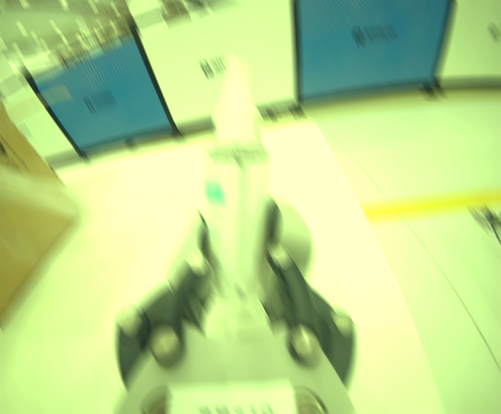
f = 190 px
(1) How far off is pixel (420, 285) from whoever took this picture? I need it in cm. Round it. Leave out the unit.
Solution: 68
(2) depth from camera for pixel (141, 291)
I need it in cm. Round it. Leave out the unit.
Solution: 18
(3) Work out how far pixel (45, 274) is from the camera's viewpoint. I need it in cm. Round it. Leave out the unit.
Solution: 23
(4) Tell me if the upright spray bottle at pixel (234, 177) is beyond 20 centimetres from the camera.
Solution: No
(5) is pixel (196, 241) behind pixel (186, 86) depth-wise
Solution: No
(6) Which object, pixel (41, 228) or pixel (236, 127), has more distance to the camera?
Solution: pixel (41, 228)
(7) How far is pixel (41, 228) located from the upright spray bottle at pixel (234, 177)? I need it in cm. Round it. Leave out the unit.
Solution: 32
